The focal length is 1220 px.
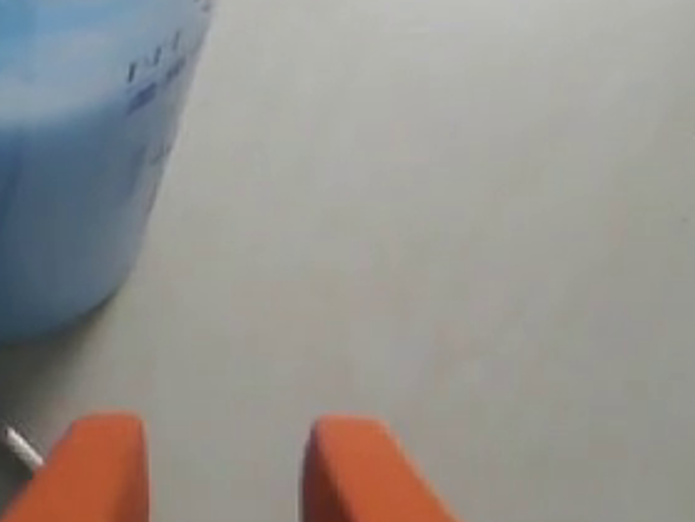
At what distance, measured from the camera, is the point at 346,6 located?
36.3cm

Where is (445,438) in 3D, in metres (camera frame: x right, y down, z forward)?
(0.025, 0.045, 0.321)

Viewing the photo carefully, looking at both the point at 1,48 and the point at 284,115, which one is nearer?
the point at 1,48

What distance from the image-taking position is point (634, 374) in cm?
34.3

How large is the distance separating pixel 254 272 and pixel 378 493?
0.22 metres

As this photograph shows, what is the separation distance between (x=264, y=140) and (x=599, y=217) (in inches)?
3.88

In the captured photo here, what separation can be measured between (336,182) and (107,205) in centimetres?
11.2

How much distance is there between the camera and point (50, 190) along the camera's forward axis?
0.21 metres

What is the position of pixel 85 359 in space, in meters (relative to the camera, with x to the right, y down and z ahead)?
(-0.066, 0.025, 0.303)

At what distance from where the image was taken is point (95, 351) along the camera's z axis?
305 mm

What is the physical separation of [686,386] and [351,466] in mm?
250

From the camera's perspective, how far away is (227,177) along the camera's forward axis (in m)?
0.33

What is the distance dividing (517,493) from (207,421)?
8.1 cm

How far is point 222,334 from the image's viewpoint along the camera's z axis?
0.32 m

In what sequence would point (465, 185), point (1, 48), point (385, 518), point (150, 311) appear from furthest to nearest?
point (465, 185) → point (150, 311) → point (1, 48) → point (385, 518)

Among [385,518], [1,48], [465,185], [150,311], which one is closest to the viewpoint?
[385,518]

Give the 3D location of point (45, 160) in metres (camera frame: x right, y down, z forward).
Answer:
(-0.051, -0.017, 0.201)

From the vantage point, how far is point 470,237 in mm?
345

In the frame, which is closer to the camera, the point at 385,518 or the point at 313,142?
the point at 385,518

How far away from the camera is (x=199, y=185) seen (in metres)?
0.33

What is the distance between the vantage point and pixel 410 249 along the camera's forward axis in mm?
339

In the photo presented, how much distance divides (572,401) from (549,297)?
2.9 centimetres
